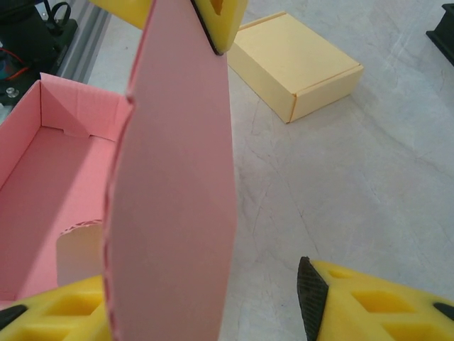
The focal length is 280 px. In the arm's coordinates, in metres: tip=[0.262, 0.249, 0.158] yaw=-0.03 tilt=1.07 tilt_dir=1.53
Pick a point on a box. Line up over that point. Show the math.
Box: at (294, 69)
Where the gripper would land: (225, 327)
Error right in the picture ≈ 0.083 m
Error up in the picture ≈ 0.259 m
Picture right, in the arm's axes = (cos(yaw), sin(yaw)) = (cos(-0.03), sin(-0.03)) = (1.000, -0.030)
Picture up, in the arm's axes = (-sin(yaw), cos(yaw)) = (0.030, 1.000)
Move = error right * picture right + error up * picture up = 0.083 * (1.000, -0.030) + 0.259 * (0.030, 1.000) = (0.091, 0.257) m
New position = tip + move = (0.262, 0.249) + (0.091, 0.257) = (0.353, 0.506) m
Length of the move = sqrt(0.091^2 + 0.257^2) = 0.273 m
Already lined up (within 0.02 m)? 0.273 >= 0.02, so no
